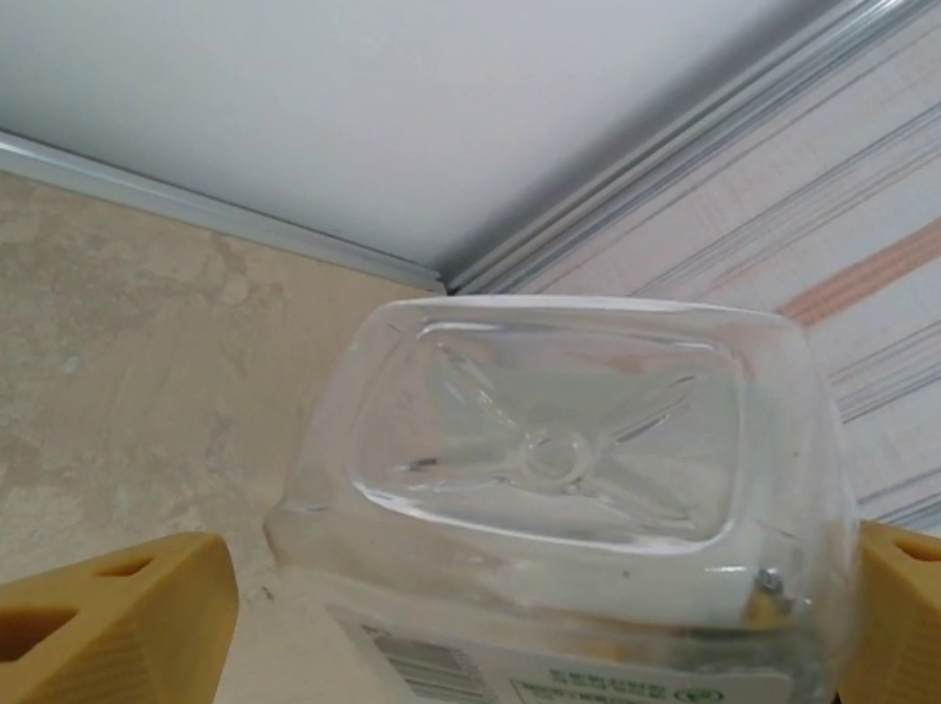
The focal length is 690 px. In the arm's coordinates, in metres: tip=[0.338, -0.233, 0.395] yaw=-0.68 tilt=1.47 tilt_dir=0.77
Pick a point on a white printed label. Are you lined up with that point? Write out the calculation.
White printed label: at (468, 689)
Where the gripper would land if lowered straight down: (516, 557)
Gap right in the image ≈ 0.007 m, after correcting for the viewing angle (in raw pixels, the point is left of the landing spot)
Gap up in the image ≈ -0.010 m
Image right, in the arm's axes = (cos(yaw), sin(yaw)) = (cos(-0.68), sin(-0.68)) = (0.778, -0.629)
Image up, in the arm's axes = (-sin(yaw), cos(yaw)) = (0.629, 0.778)
Move = gap right × image right + gap up × image up = 0.007 × (0.778, -0.629) + (-0.010) × (0.629, 0.778) = (-0.001, -0.012) m
Goal = tip + move = (0.338, -0.233) + (-0.001, -0.012) = (0.337, -0.245) m
Length of the move = √((-0.001)² + (-0.012)²) = 0.012 m
Lined up (within 0.02 m)? 0.012 < 0.02, so yes
